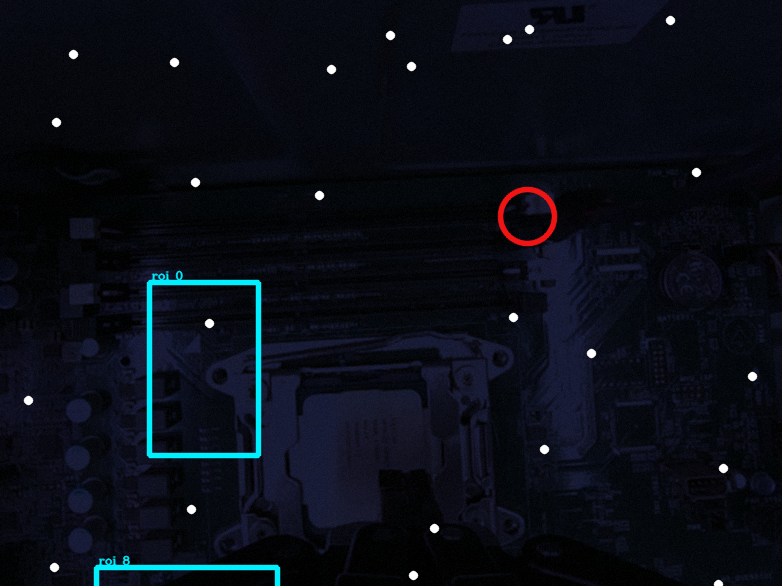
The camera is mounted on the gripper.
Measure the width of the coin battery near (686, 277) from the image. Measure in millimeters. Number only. 24
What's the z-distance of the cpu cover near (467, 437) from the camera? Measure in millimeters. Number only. 181
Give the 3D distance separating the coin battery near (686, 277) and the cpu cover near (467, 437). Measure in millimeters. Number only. 91
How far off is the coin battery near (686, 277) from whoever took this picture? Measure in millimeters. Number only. 186
